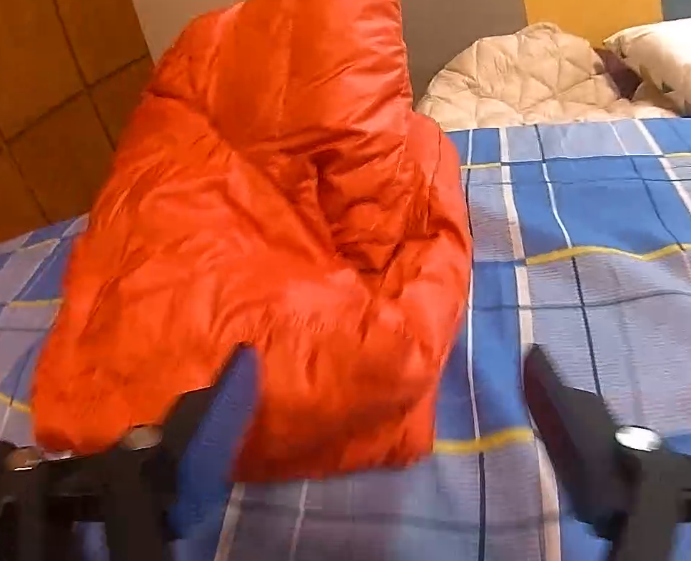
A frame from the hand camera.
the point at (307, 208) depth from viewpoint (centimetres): 20.4
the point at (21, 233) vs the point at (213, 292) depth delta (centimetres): 75.1
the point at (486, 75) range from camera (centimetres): 73.5
